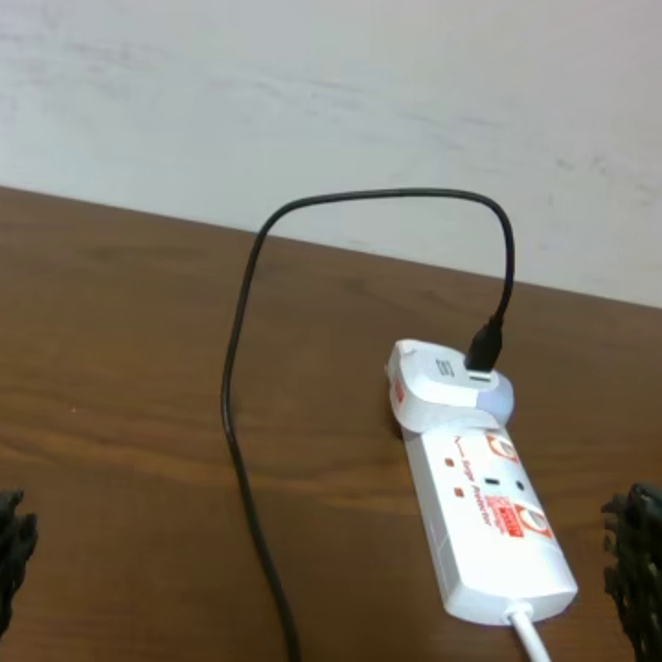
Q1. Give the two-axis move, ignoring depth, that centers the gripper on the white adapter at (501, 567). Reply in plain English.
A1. To face the white adapter head-on, the hand should translate 92 mm to the right and 150 mm down.

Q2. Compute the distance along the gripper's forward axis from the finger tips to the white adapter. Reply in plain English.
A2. Counting only the direction the gripper points, the white adapter is ahead of the jaw tips by 139 mm.

